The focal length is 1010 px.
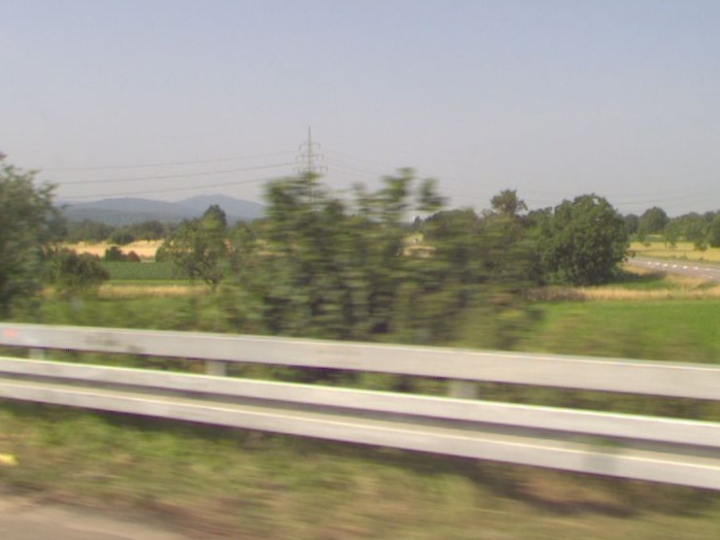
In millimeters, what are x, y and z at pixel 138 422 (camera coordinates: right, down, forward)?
(-1615, 1065, 7495)

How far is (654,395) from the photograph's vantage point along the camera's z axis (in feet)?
16.9

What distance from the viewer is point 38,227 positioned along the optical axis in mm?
22660

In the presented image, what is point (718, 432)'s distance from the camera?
25.7 ft

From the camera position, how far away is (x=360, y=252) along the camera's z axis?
982 cm

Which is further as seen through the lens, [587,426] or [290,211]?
[290,211]

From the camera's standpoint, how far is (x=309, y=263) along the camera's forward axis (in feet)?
31.2

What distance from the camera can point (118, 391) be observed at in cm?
732

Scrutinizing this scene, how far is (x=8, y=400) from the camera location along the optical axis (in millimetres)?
8291

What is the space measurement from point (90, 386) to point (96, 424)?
0.28 m

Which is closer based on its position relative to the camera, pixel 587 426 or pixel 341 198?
pixel 587 426

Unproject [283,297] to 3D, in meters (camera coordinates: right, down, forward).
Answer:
(-0.72, 0.25, 9.78)

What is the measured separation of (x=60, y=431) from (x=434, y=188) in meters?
4.32

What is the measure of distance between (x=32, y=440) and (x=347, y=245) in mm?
3186

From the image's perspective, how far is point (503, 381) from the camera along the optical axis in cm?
565

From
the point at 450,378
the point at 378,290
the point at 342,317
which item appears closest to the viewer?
the point at 450,378

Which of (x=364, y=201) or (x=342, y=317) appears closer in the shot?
(x=342, y=317)

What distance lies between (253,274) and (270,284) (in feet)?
6.22

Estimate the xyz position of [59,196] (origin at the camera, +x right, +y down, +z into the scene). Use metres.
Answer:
(-6.74, -1.59, 22.90)

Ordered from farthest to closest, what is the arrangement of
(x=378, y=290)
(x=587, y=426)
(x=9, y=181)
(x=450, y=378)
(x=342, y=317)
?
(x=9, y=181), (x=378, y=290), (x=342, y=317), (x=587, y=426), (x=450, y=378)

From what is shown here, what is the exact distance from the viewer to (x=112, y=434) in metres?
7.42

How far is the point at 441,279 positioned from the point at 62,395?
379 cm

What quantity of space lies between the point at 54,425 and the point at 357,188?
13.2 feet
